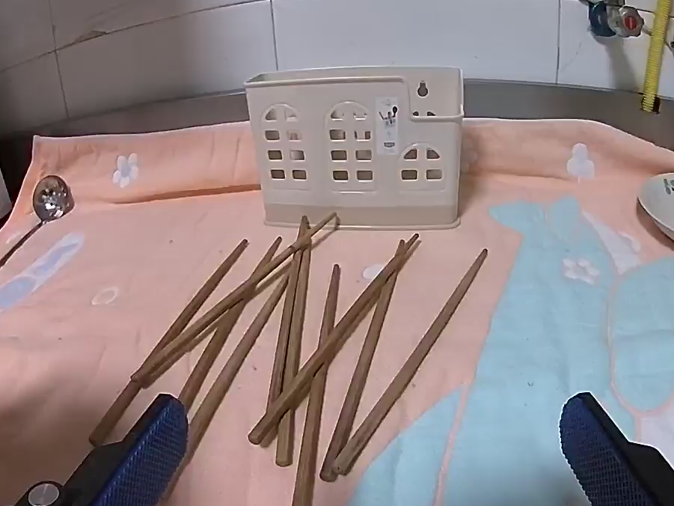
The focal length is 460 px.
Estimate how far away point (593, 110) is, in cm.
47.1
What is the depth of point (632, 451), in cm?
7.5
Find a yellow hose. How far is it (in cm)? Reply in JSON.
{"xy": [660, 28], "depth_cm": 41.1}
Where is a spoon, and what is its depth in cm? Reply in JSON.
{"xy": [53, 200], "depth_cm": 50.9}
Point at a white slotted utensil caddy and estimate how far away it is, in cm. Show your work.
Location: (364, 146)
Edge pixels: (254, 148), (460, 148)
Size in pixels = 460 - 254 = 206 px
Actual size ≈ 18.7 cm
Depth = focal length · actual size / size in pixels = 460 · 18.7 / 206 = 41.8 cm
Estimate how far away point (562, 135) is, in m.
0.482
